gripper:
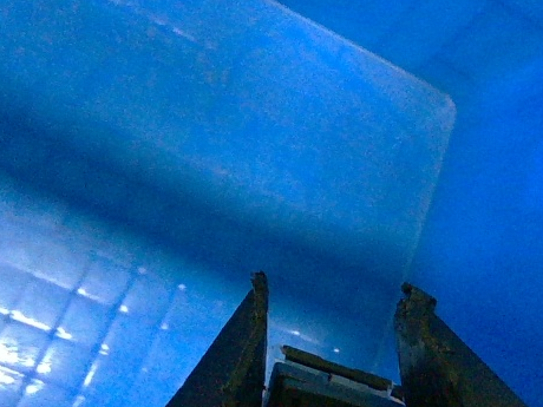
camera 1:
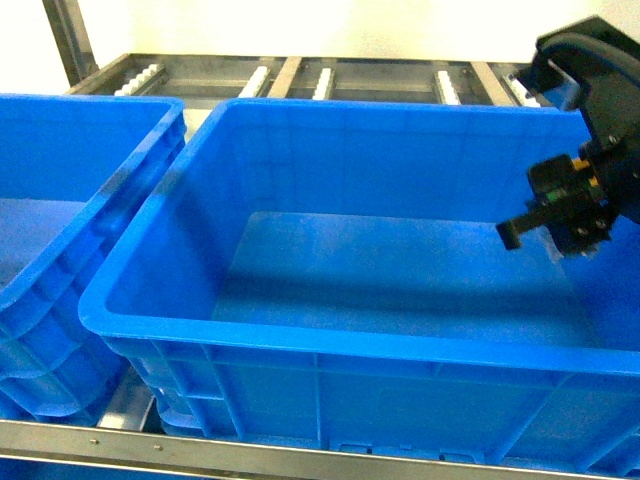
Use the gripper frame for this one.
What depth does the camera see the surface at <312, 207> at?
Estimated at 25.6 cm.
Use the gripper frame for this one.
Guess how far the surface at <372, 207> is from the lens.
Looks like 26.2 cm.
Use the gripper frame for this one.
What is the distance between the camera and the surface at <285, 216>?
I'd say 25.3 cm.
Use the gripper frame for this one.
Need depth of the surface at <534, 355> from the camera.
The camera is 15.8 cm from the surface at <534, 355>.
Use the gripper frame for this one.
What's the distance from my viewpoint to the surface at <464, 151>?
That's 25.6 cm.
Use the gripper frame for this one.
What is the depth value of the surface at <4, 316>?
21.7 cm or so.
